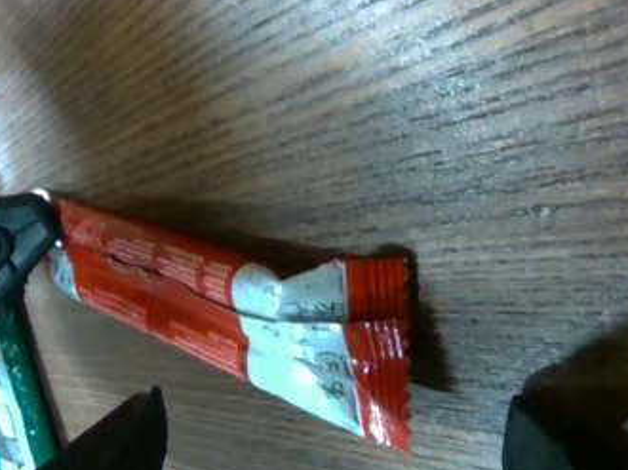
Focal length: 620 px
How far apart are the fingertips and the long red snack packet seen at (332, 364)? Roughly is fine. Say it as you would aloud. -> fourteen millimetres
